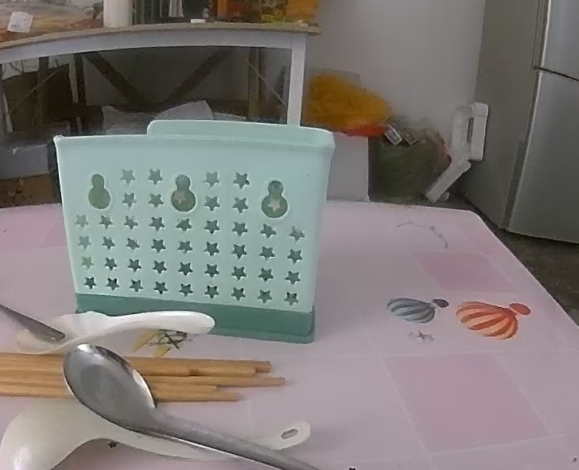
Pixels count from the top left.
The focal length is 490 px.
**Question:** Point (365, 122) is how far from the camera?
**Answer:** 207.8 centimeters, roughly.

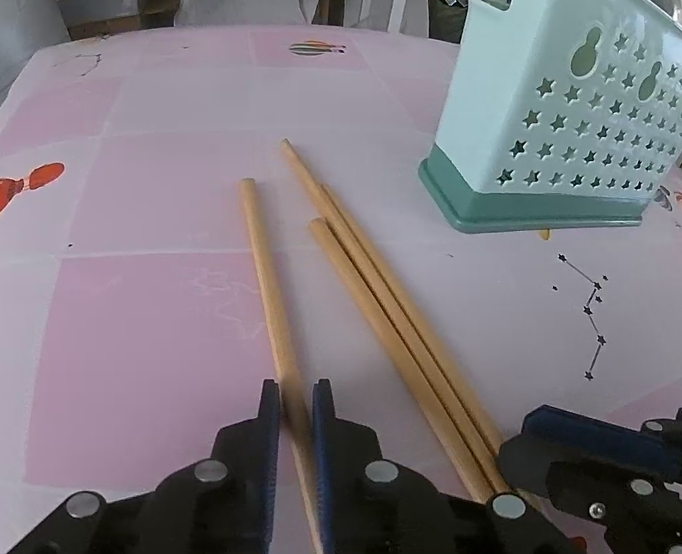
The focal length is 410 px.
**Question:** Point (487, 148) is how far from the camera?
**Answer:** 17.0 centimeters, roughly.

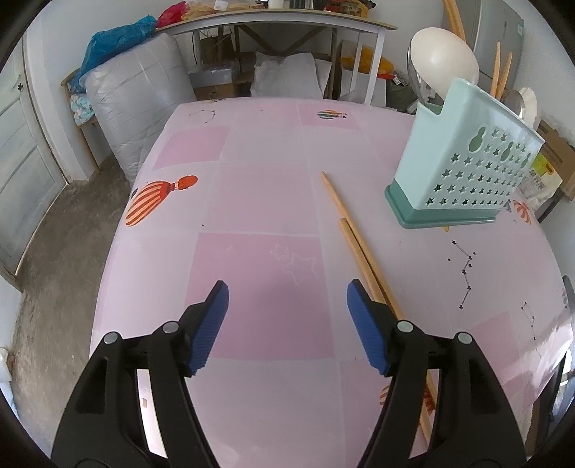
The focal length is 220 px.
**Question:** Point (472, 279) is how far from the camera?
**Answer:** 15.4 centimeters, roughly.

